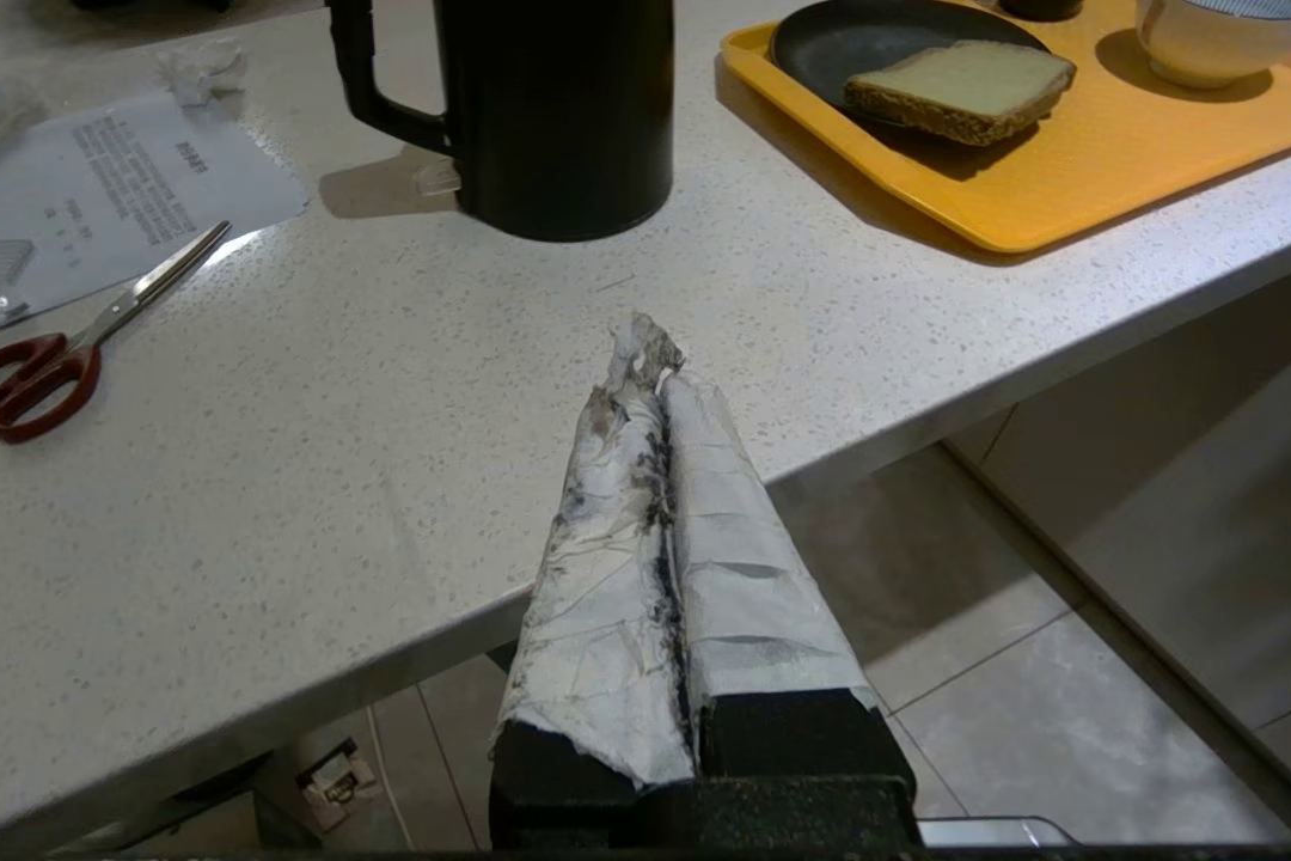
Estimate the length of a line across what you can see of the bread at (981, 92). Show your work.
True span ≈ 11.8 cm
Edges: (862, 73), (1053, 105)
Span in pixels = sqrt((1053 - 862)^2 + (105 - 73)^2) = 194 px
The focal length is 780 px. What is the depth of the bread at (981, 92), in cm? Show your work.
Distance = focal length * true span / span in pixels = 780 * 11.8 / 194 = 47.4 cm
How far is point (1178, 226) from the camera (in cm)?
45.7
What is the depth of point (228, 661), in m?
0.30
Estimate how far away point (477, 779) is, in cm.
107.0
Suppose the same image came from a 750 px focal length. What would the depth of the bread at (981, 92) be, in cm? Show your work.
Distance = focal length * true span / span in pixels = 750 * 11.8 / 194 = 45.6 cm
